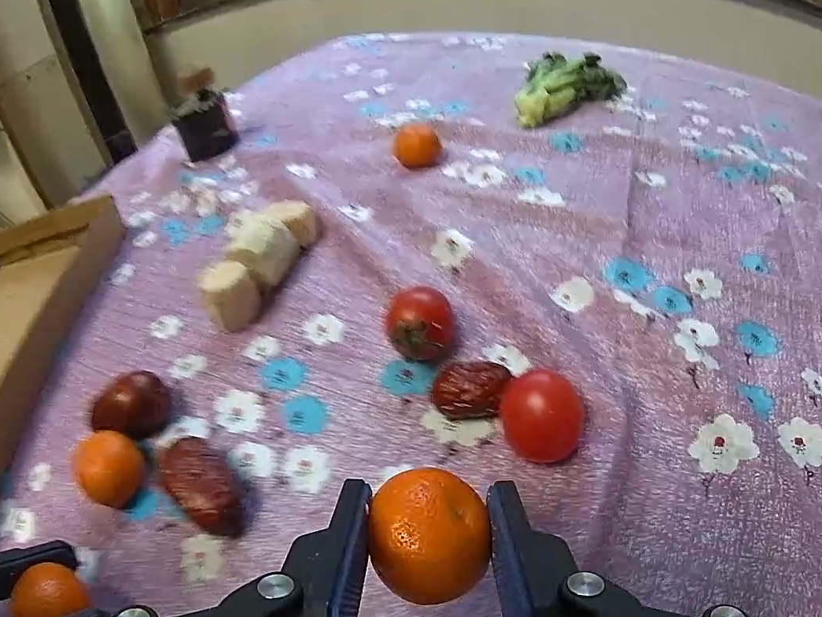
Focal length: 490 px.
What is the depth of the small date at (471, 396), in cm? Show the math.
True size ≈ 2.2 cm
Opposite edges: (470, 360), (473, 418)
Size in pixels = √((473 - 470)² + (418 - 360)²) = 58 px
Distance from the camera = focal length · true size / size in pixels = 490 · 2.2 / 58 = 18.6 cm
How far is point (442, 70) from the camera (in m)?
0.47
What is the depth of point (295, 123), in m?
0.42
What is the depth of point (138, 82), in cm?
144.3
